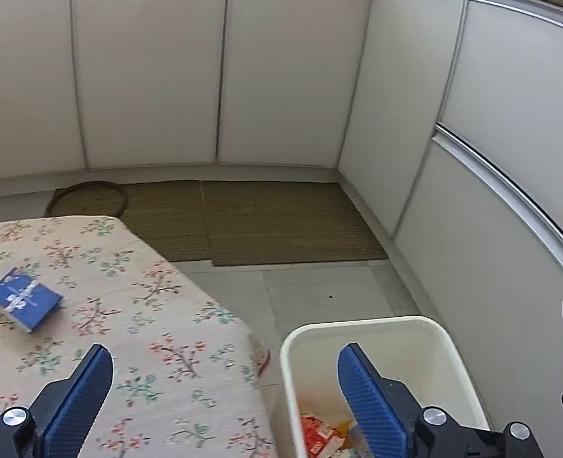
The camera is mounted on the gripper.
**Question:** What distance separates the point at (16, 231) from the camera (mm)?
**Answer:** 373 mm

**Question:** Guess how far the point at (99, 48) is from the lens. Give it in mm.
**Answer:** 691 mm

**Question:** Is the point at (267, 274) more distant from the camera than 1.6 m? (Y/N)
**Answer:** N

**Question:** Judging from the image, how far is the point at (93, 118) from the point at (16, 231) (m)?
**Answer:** 0.560 m

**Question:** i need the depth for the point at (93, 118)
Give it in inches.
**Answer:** 31.7 in

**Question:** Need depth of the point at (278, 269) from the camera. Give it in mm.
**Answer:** 811 mm

